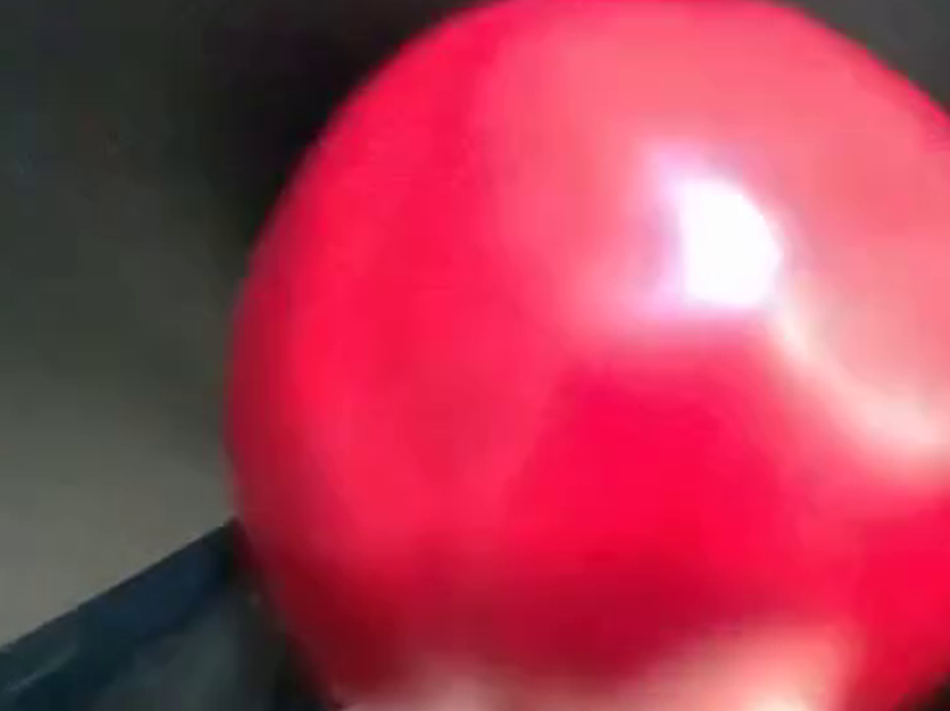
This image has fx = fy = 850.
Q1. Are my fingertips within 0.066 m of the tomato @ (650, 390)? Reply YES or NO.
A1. YES

